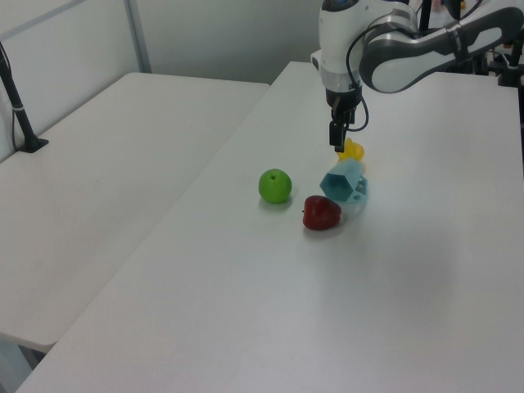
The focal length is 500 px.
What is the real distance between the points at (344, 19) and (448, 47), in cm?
18.1
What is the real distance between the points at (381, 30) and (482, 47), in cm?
16.4
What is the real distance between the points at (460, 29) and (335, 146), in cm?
37.9
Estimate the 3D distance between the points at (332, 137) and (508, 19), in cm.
39.6
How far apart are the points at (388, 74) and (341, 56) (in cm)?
12.2
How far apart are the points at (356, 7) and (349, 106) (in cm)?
21.7
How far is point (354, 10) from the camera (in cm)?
85.3
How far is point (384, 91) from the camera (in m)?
0.862
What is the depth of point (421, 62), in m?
0.816
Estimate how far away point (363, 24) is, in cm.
88.2
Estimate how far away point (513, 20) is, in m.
0.766
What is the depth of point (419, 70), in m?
0.826
